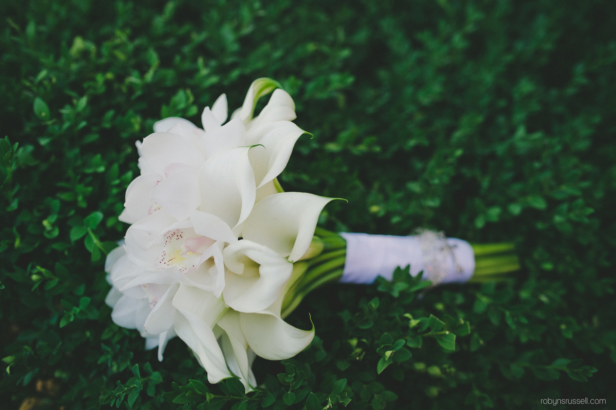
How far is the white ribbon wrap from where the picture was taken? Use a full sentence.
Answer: In camera coordinates, the white ribbon wrap has a depth of 43.5 centimeters.
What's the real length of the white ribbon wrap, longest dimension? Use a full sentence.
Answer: The real-world length of the white ribbon wrap comes to approximately 12.8 centimeters.
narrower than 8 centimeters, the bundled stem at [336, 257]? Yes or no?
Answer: Yes.
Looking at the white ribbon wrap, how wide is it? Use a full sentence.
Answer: For the white ribbon wrap, the width is 3.7 centimeters.
